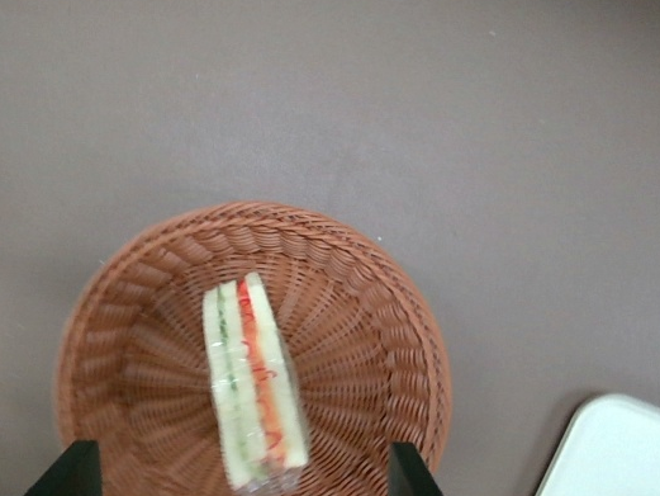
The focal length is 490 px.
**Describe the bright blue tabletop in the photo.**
The surface isn't bright blue; it is a plain grey-brown.

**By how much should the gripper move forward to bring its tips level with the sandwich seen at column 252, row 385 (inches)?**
6.0 inches

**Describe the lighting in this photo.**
Soft, even and slightly dim

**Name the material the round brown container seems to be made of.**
Woven wicker or rattan-like strands

